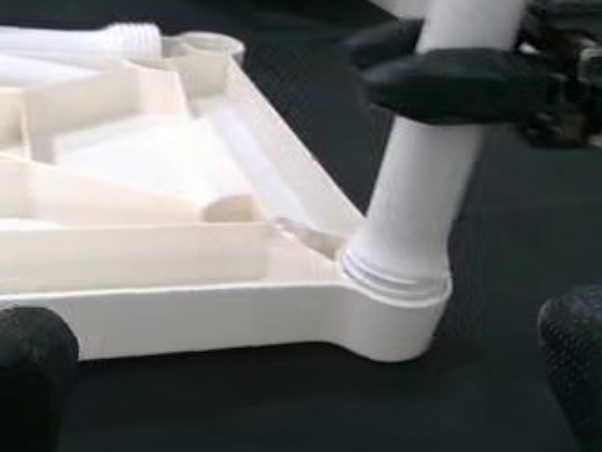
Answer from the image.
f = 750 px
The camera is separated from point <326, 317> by 0.326 m.
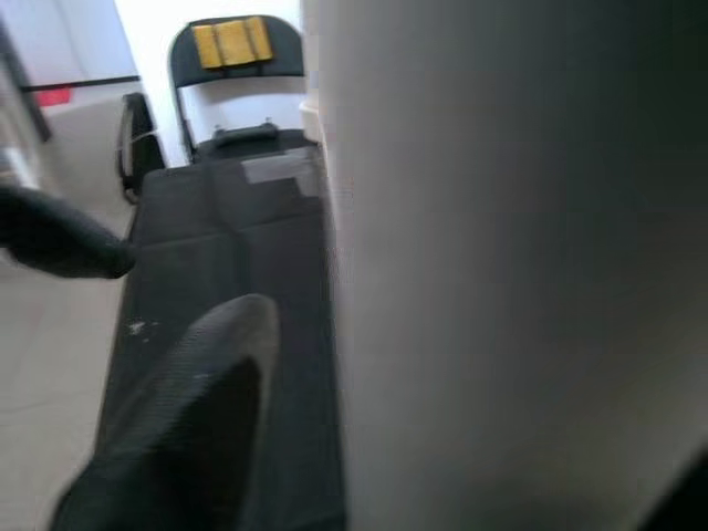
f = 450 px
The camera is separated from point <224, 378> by 0.070 m.
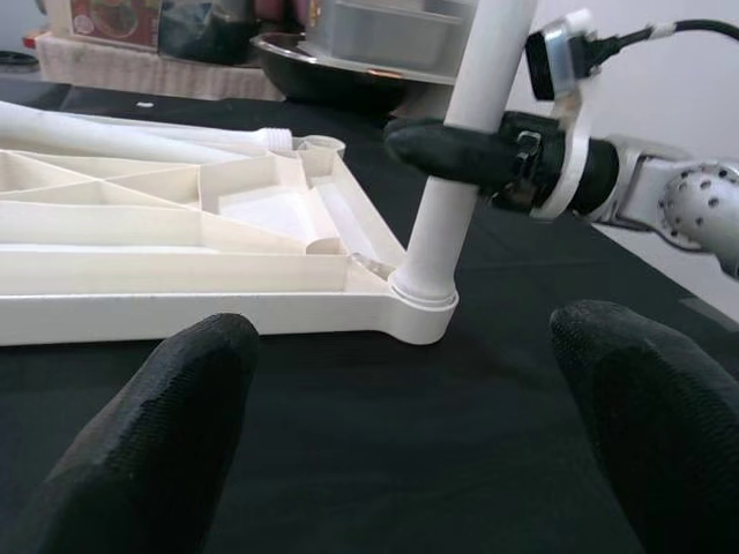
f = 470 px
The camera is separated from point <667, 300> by 0.488 m.
